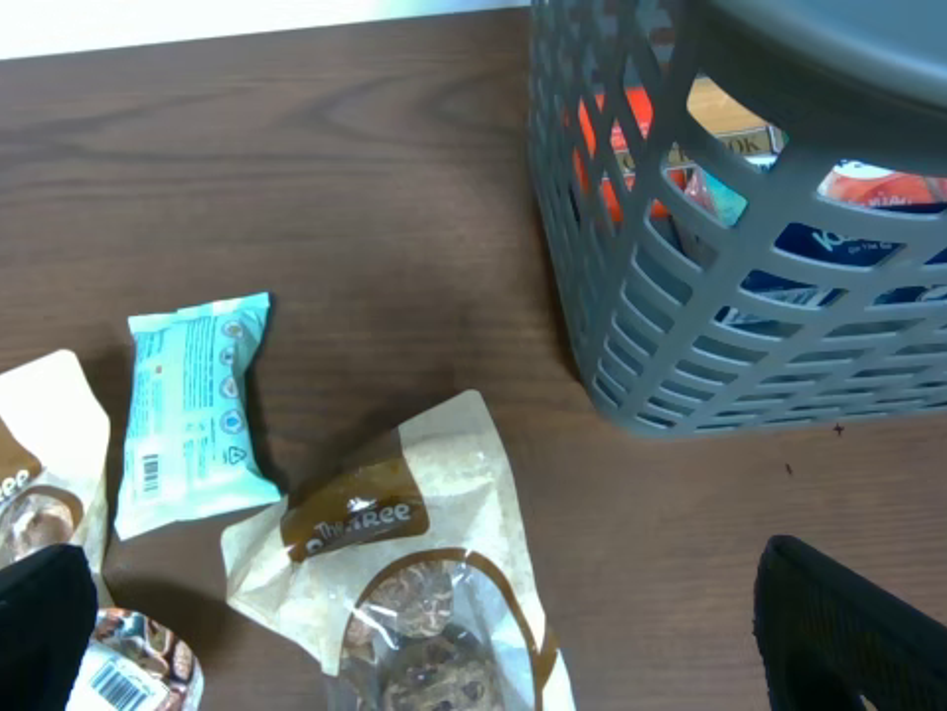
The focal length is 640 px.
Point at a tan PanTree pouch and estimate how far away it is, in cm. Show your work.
Position in the image: (379, 565)
Edge pixels: (259, 622), (525, 548)
Size in pixels = √((525 - 259)² + (622 - 548)²) = 276 px
True size ≈ 12.6 cm
Depth = focal length · true size / size in pixels = 640 · 12.6 / 276 = 29.2 cm
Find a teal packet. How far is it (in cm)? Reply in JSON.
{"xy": [190, 473], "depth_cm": 32.3}
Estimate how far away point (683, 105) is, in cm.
14.9
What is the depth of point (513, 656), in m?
0.280
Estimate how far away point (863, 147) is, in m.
0.118
